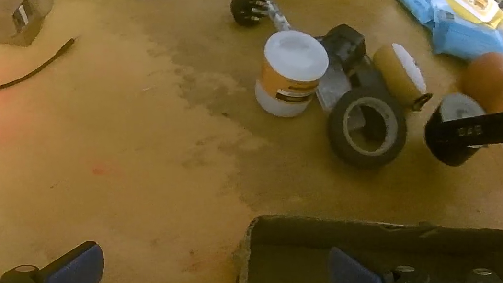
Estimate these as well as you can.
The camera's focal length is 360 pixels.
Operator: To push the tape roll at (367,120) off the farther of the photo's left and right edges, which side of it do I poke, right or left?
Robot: Right
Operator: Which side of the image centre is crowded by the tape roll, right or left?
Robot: Right
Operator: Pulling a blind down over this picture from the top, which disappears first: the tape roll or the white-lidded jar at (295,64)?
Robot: The white-lidded jar
